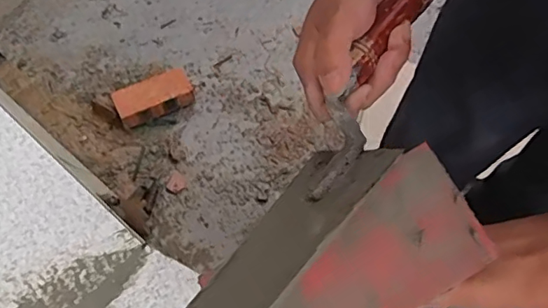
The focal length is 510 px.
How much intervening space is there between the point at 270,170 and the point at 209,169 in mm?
150

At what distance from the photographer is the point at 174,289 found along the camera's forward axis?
48.8cm

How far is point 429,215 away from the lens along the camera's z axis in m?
0.342

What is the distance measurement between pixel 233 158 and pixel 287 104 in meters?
0.214

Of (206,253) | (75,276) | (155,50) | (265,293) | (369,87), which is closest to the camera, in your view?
(265,293)

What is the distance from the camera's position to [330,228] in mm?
320

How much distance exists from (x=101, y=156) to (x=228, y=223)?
36.2cm

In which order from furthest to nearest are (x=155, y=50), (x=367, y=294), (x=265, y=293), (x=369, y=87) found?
(x=155, y=50) → (x=369, y=87) → (x=367, y=294) → (x=265, y=293)

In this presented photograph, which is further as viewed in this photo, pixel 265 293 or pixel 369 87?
pixel 369 87

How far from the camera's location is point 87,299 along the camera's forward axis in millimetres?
478

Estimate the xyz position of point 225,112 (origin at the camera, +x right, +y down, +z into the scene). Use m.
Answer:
(-0.128, -0.110, 1.333)

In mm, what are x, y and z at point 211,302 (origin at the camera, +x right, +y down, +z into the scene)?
(-39, 92, 317)

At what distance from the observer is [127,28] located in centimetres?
144.0

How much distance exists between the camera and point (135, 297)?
1.582 feet

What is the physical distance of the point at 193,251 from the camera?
1.136 m

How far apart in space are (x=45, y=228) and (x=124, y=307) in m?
0.118

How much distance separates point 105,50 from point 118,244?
102.6cm

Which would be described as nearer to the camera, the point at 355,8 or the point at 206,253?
the point at 355,8

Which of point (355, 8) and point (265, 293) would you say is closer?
point (265, 293)

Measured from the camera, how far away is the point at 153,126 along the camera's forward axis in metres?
1.298

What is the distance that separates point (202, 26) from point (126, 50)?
0.748ft

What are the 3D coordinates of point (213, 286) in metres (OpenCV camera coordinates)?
(-0.039, 0.085, 0.330)

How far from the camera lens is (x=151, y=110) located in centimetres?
129.3
